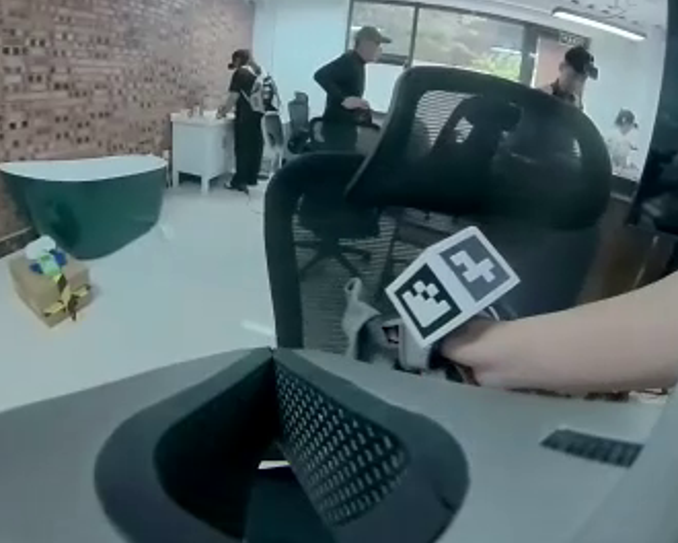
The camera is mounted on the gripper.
| nearer of the surface at x=46, y=50 and the surface at x=551, y=58 | the surface at x=46, y=50 |
| nearer of the surface at x=467, y=9 and the surface at x=397, y=245 | the surface at x=397, y=245 |
| nearer of the surface at x=245, y=268 and the surface at x=444, y=79 | the surface at x=444, y=79 |
